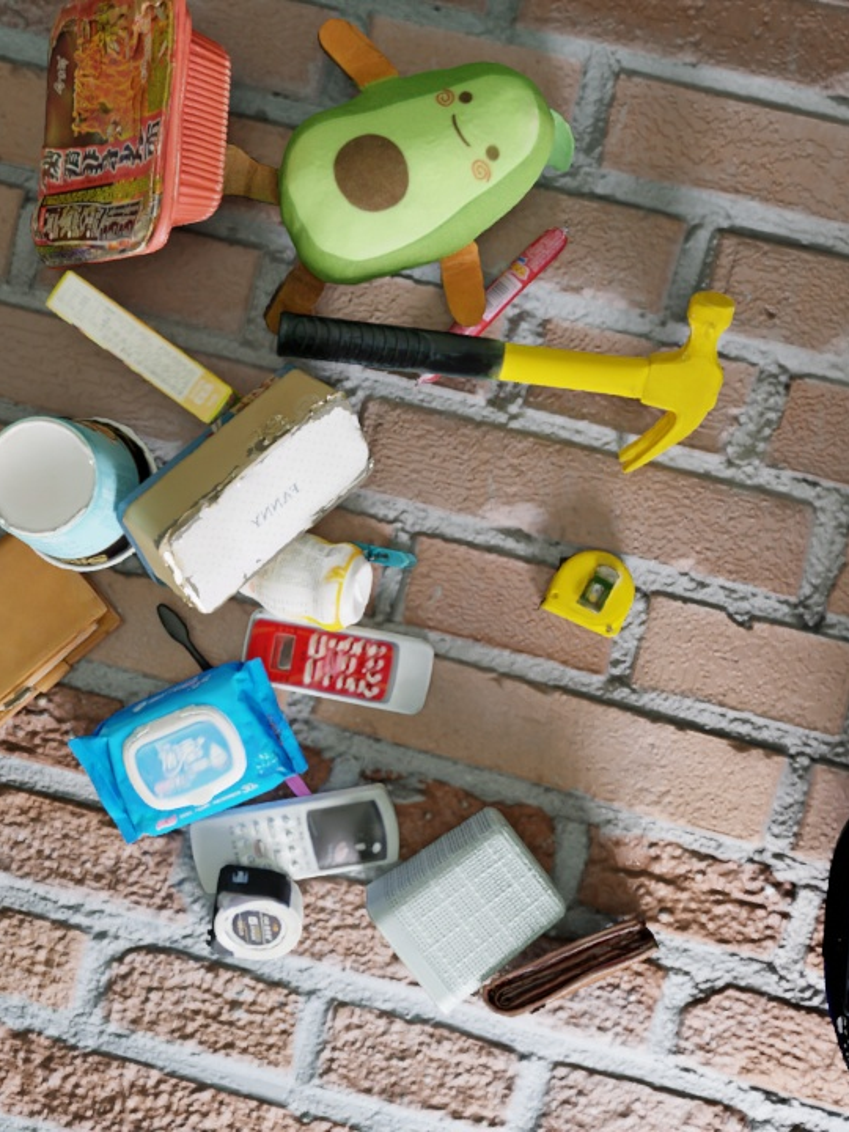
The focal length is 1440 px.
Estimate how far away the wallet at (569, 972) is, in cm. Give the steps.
Edges: (486, 1006), (651, 929)
True size ≈ 12.5 cm
Size in pixels = √((651 − 486)² + (1006 − 929)²) = 182 px
Distance = focal length × true size / size in pixels = 1440 × 12.5 / 182 = 98.9 cm
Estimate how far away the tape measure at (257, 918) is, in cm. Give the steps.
Edges: (255, 867), (255, 961)
True size ≈ 6.7 cm
Size in pixels = 961 − 867 = 94 px
Distance = focal length × true size / size in pixels = 1440 × 6.7 / 94 = 102.6 cm
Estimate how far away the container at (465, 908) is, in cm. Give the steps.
Edges: (398, 957), (532, 855)
True size ≈ 11.8 cm
Size in pixels = √((532 − 398)² + (957 − 855)²) = 168 px
Distance = focal length × true size / size in pixels = 1440 × 11.8 / 168 = 101.1 cm
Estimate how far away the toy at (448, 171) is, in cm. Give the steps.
Edges: (226, 158), (573, 158)
True size ≈ 23.7 cm
Size in pixels = 573 − 226 = 347 px
Distance = focal length × true size / size in pixels = 1440 × 23.7 / 347 = 98.4 cm
